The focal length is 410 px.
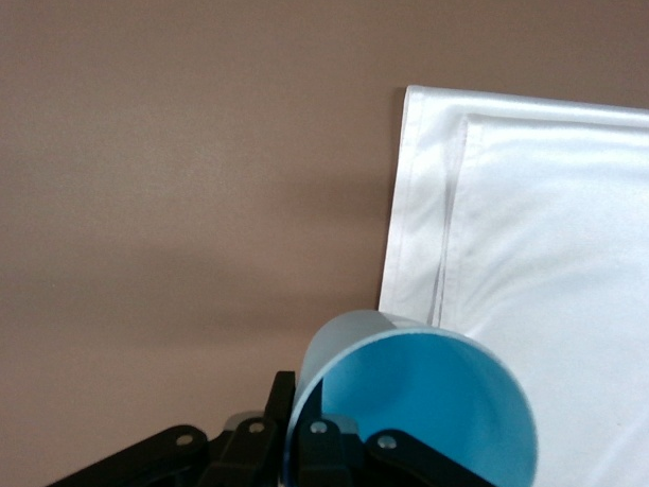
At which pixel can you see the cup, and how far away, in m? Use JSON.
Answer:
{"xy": [416, 413], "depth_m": 0.187}

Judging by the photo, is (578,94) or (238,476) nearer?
(238,476)

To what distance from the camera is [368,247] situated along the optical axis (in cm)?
30.3

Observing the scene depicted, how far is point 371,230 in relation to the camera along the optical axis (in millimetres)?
301

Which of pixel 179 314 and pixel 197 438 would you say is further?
pixel 179 314

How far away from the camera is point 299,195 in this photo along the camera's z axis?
295 mm

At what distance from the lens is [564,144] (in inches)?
11.60

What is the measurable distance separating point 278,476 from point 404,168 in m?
0.222

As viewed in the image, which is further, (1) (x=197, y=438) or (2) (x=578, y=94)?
(2) (x=578, y=94)

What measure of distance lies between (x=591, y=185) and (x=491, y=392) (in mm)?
223

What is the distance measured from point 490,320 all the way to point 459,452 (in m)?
0.171

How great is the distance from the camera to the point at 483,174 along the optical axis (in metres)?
0.295

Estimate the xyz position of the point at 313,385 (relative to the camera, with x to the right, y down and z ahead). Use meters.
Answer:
(-0.004, 0.045, 0.130)

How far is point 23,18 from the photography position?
0.886 ft

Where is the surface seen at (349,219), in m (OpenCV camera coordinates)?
(0.018, -0.018, 0.299)

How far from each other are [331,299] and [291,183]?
3.57 inches

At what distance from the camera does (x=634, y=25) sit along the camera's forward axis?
11.45 inches

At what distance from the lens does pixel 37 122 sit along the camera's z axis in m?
0.279
